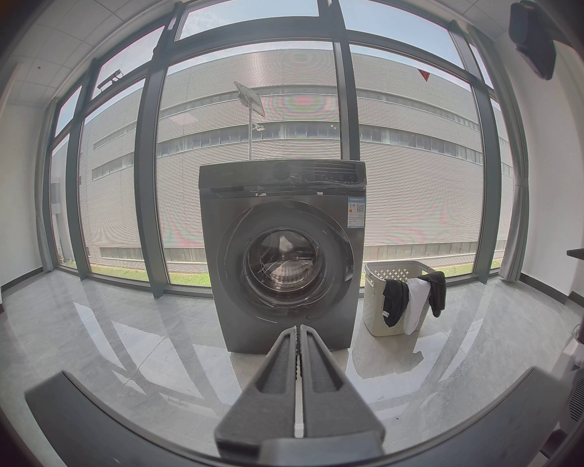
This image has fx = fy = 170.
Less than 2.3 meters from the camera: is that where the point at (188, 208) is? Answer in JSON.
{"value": true}
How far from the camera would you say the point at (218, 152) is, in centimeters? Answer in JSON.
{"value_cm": 107}
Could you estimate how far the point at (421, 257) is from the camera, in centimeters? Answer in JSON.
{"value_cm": 115}
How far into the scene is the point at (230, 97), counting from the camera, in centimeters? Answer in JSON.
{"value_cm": 100}
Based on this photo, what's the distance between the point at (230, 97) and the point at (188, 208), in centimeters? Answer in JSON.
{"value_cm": 87}
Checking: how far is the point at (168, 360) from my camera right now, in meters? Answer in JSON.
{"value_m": 0.59}
